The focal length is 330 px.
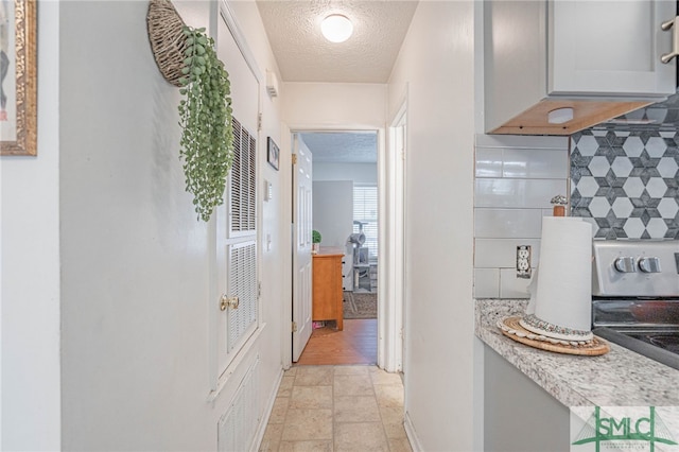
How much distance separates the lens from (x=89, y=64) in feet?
2.02

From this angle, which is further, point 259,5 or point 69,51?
point 259,5

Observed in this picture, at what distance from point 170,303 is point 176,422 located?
0.35 metres

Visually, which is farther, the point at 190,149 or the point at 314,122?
the point at 314,122

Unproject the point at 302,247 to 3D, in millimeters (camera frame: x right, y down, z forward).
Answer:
(-351, 209, 3168)

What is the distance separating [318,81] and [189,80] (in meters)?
2.15

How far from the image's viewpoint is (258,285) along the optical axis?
1.86 m

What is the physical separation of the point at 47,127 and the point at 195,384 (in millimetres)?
849

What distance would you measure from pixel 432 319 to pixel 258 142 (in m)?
1.35

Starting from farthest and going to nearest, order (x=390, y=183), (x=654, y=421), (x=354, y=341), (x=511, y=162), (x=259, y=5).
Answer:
(x=354, y=341) → (x=390, y=183) → (x=259, y=5) → (x=511, y=162) → (x=654, y=421)

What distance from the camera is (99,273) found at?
2.09ft

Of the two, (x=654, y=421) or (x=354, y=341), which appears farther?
(x=354, y=341)

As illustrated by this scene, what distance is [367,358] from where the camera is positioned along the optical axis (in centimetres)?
303

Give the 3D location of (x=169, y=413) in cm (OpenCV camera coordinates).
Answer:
(-46, 51, 90)

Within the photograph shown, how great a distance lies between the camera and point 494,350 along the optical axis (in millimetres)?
1017

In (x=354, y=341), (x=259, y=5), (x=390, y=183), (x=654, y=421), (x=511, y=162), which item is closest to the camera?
(x=654, y=421)

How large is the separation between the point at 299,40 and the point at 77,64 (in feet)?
6.10

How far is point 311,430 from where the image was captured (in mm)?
1991

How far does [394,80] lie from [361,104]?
39cm

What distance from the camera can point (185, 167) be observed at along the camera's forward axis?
2.67 feet

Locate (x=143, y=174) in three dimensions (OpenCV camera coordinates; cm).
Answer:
(-47, -12, 79)

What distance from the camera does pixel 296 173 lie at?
294 centimetres

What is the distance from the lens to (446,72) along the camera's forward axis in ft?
4.71
